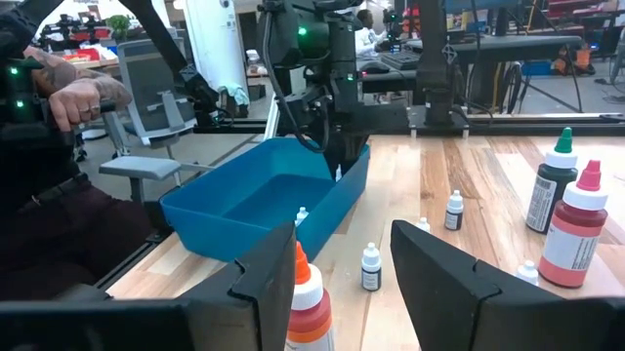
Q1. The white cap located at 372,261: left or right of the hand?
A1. right

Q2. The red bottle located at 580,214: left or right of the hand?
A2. right

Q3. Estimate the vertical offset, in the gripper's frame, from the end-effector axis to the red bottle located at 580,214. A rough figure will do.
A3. down by 7 cm

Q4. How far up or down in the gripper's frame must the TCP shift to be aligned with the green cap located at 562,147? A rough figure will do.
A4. down by 3 cm

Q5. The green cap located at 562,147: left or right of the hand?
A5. right

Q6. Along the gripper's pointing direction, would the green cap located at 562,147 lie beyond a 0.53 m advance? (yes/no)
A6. no

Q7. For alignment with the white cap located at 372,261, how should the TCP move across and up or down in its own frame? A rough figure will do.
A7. right by 5 cm, down by 12 cm

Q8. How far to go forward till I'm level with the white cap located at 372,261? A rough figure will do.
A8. 16 cm

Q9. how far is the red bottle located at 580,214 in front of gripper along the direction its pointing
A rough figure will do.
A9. 14 cm

